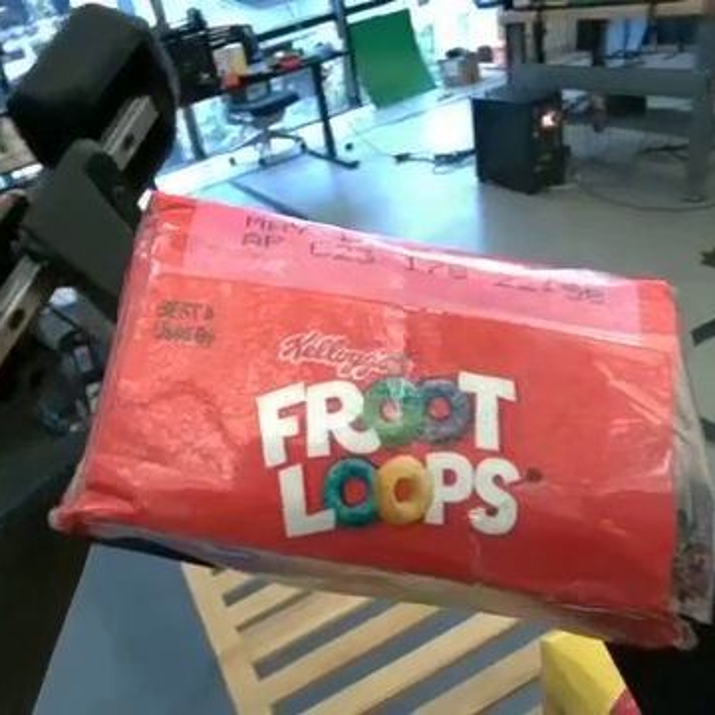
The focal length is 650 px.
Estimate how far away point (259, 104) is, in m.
3.813
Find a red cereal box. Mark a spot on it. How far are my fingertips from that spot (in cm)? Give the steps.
Where the fingertips would meet: pixel (332, 463), depth ≈ 10.9 cm
Red cereal box: pixel (398, 420), depth ≈ 6.6 cm
Ahead = object depth − fingertip depth = 6.6 − 10.9 = -4.3 cm
Right of the fingertips ≈ 0.3 cm
Down from the fingertips ≈ -1.2 cm
Straight-line distance = √(ahead² + right² + down²) = √((-4.3)² + 0.3² + (-1.2)²) = 4.5 cm
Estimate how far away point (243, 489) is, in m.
0.065
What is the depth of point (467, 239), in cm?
301.9
